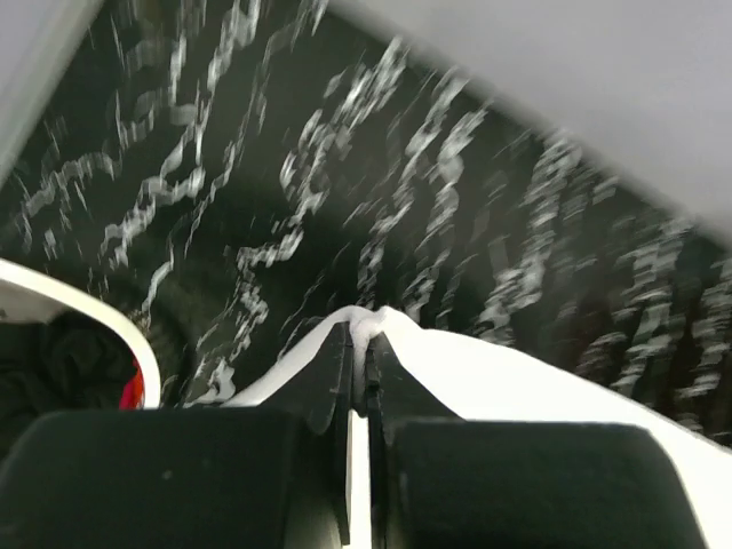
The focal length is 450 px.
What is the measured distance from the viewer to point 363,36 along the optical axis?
44.7 cm

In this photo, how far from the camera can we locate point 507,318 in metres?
0.499

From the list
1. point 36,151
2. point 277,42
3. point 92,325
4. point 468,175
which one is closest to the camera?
point 92,325

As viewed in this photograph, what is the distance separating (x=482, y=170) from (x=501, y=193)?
0.034 m

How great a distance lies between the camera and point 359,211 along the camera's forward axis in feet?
1.467

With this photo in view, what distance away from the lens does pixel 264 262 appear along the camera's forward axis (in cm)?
42.0

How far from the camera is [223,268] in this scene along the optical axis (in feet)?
1.344

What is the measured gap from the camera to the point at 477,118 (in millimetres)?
486

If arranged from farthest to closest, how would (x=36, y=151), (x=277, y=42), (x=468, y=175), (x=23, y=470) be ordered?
(x=468, y=175), (x=277, y=42), (x=36, y=151), (x=23, y=470)

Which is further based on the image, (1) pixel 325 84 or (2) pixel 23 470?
(1) pixel 325 84

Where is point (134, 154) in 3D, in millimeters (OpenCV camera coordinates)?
(-204, -108, 387)

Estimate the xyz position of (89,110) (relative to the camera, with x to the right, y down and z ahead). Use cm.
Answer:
(-23.7, -14.4, 37.7)

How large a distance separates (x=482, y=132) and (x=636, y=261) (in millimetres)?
261

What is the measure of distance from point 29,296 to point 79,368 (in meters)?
0.062

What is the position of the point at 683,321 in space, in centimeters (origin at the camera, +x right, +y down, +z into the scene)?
(41.3, 5.7, 57.7)

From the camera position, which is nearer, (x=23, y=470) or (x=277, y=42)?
(x=23, y=470)

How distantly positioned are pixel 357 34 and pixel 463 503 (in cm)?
48.9

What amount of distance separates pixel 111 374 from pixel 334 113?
30.4 cm

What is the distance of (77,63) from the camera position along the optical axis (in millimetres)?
373

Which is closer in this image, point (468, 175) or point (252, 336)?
point (252, 336)

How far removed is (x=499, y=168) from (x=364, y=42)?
0.640ft

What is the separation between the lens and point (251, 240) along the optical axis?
0.417 meters

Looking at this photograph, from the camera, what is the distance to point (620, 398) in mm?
547
